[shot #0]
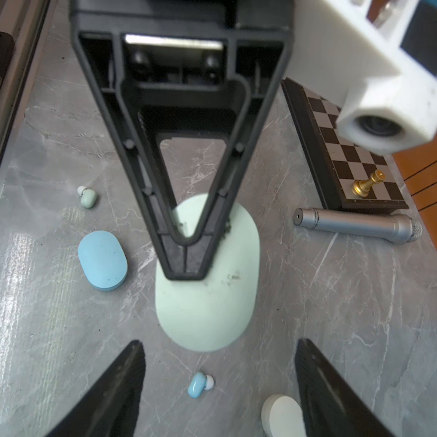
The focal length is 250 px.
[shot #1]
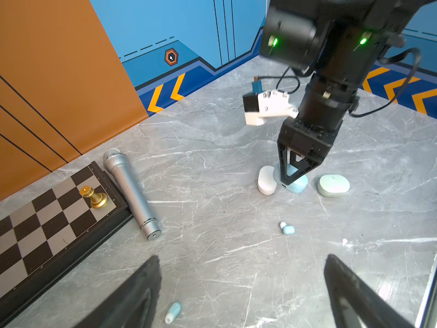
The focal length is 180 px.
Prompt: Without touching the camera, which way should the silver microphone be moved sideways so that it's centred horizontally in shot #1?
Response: right

